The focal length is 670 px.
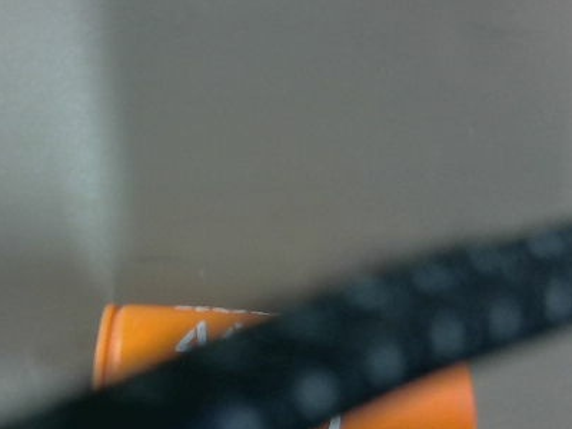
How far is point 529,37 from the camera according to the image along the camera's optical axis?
0.569ft

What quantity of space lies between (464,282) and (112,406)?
0.312ft

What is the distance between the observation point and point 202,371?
0.472 feet

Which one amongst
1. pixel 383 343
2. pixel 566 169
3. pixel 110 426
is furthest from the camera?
pixel 566 169

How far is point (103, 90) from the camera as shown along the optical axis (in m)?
0.163

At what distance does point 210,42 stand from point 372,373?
8.8cm

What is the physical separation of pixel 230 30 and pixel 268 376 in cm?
8.3

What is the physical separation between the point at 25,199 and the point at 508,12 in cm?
12.9

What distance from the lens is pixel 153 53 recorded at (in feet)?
0.533

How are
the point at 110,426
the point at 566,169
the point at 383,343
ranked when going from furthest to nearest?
the point at 566,169 → the point at 383,343 → the point at 110,426

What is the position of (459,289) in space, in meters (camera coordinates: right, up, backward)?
(0.045, -0.019, -0.176)

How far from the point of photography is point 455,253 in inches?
7.47

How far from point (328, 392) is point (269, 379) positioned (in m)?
0.014

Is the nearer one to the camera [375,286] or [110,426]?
[110,426]

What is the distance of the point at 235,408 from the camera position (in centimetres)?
13.7

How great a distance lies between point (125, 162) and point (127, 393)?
2.33 inches

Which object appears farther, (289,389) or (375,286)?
(375,286)

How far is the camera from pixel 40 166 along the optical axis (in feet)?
0.538

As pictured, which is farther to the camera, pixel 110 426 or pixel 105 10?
pixel 105 10

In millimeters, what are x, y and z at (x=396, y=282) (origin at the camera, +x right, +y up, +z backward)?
(29, -18, -177)

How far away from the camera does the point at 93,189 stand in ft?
0.548

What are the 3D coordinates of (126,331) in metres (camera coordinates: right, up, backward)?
(-0.038, -0.028, -0.156)

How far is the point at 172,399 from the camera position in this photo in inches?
5.36
